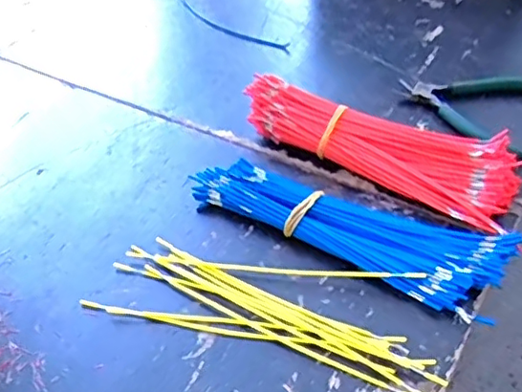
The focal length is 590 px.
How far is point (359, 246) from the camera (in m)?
0.47
